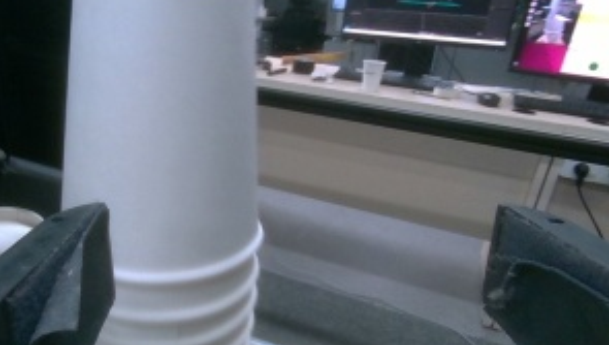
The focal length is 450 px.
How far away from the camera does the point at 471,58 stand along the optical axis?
1.926 meters

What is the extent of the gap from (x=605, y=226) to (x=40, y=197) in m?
1.607

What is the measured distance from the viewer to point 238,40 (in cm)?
16.2

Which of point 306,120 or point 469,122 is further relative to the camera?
point 306,120

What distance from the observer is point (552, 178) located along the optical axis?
1452mm

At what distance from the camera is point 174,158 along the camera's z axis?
0.153 m

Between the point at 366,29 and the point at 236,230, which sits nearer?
the point at 236,230

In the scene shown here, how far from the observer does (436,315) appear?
67.10 inches

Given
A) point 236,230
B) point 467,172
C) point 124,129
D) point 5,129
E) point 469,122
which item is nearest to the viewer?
point 124,129

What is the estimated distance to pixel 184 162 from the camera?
0.155 m

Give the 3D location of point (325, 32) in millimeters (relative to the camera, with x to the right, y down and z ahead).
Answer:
(95, -690, 2266)

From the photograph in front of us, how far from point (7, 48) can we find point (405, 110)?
1.117 metres

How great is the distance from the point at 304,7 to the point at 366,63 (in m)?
0.923

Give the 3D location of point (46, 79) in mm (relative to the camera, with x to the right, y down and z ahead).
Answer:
(-775, -281, 1281)

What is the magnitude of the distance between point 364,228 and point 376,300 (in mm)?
591

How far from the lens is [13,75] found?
1241 mm

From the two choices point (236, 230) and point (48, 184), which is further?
point (48, 184)

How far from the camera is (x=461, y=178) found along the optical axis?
5.091 feet

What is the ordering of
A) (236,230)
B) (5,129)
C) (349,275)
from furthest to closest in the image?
(349,275)
(5,129)
(236,230)

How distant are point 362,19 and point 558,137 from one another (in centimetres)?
110.5

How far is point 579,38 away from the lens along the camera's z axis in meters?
1.653

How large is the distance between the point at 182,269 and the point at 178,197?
1.10 inches

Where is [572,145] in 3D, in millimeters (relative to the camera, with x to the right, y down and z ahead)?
(534, -52, 963)
